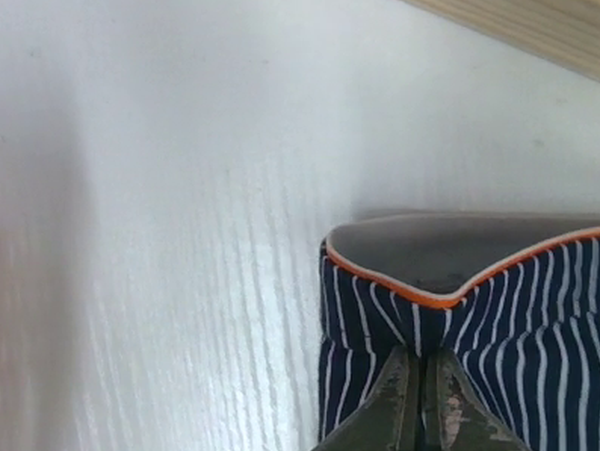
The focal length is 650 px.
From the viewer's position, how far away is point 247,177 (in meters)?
0.20

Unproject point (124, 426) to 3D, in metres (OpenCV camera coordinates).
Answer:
(-0.052, 0.061, 0.208)

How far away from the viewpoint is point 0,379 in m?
0.21

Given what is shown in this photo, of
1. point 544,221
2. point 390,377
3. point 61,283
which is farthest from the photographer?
point 61,283

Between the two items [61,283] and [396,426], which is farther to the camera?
[61,283]

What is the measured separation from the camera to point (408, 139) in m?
0.20

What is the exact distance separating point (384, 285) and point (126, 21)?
109mm

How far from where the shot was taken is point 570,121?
0.19 metres

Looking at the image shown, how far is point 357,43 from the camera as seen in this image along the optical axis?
0.648ft

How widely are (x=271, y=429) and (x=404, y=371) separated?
0.308 feet

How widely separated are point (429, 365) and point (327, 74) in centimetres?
10.4

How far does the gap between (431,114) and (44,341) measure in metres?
0.13

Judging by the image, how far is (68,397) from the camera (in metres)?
0.21

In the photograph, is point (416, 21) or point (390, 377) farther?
point (416, 21)

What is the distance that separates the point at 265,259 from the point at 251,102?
46 millimetres

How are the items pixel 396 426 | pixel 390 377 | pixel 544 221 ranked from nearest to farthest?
pixel 396 426 < pixel 390 377 < pixel 544 221

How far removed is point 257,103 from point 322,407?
92 millimetres

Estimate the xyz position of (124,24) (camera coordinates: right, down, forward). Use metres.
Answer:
(-0.049, -0.057, 0.207)

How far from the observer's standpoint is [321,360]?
0.19 meters

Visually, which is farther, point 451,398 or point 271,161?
point 271,161

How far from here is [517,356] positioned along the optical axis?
0.619 feet

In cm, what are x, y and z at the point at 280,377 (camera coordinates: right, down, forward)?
(-0.5, 4.6, 20.2)

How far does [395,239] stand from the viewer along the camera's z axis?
7.63 inches
